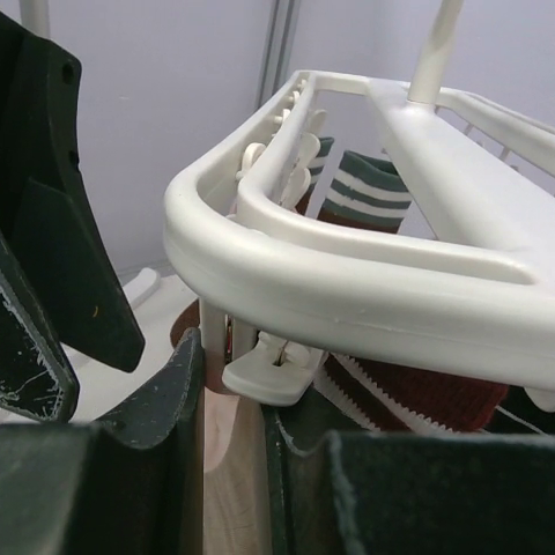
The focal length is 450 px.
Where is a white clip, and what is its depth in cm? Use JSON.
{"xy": [275, 372], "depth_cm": 9.4}
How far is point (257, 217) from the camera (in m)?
0.078
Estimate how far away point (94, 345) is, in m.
0.162
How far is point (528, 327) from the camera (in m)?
0.063
